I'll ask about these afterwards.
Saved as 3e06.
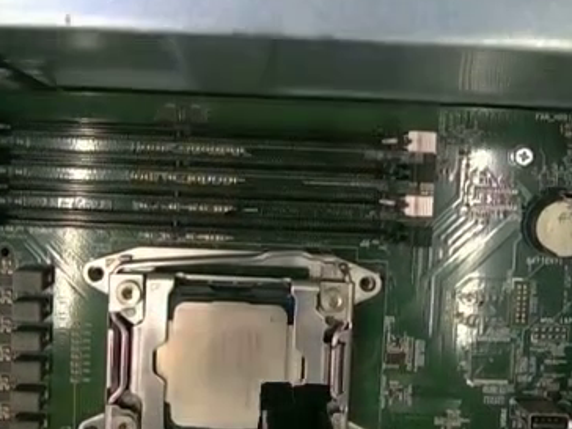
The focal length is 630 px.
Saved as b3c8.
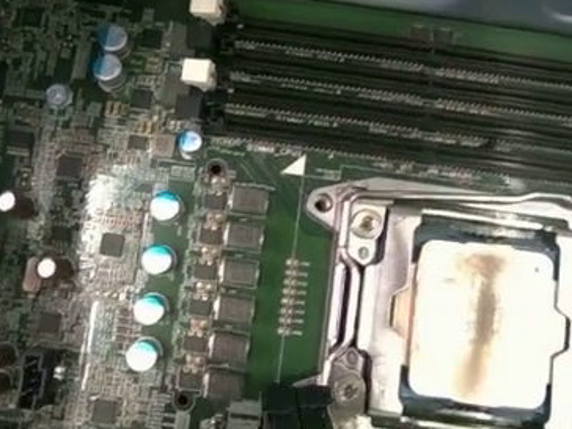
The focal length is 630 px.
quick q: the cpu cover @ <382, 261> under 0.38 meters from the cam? Yep.
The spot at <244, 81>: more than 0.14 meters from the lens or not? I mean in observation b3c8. Yep.
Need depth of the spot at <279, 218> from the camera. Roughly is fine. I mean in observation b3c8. It's 0.18 meters away.
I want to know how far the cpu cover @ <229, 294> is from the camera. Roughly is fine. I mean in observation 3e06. The camera is 0.21 meters from the cpu cover @ <229, 294>.
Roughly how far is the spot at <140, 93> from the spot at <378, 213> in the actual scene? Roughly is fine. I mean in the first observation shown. My estimate is 0.09 meters.
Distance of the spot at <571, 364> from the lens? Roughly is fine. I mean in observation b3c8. It's 0.18 meters away.
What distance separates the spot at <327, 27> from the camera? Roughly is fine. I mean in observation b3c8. That's 0.19 meters.
